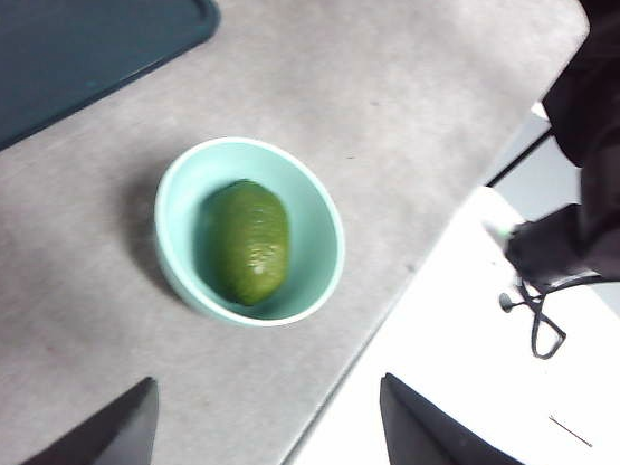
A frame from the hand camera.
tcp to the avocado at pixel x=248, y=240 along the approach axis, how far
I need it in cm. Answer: 19.1 centimetres
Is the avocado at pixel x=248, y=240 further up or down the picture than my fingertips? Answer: Up
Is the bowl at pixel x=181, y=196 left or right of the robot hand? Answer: Left
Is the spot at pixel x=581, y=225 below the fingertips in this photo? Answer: No
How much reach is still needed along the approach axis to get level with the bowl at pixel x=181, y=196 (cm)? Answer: 22.6 centimetres
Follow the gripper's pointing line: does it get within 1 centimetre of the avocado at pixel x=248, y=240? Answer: No
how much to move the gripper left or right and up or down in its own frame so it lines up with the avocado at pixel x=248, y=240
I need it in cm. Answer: Left 1.5 centimetres, then down 2.2 centimetres
